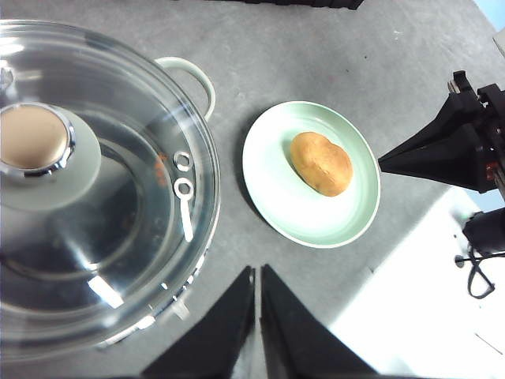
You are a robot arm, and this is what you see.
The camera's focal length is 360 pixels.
A mislabeled point sits on the lid knob although it was supposed to mark the potato. Is the mistake an offset to the left or right?
Answer: left
Suppose someone exchanges the positions of the potato and the lid knob; where would the potato sit relative to the lid knob in the photo, right or left?
Answer: left
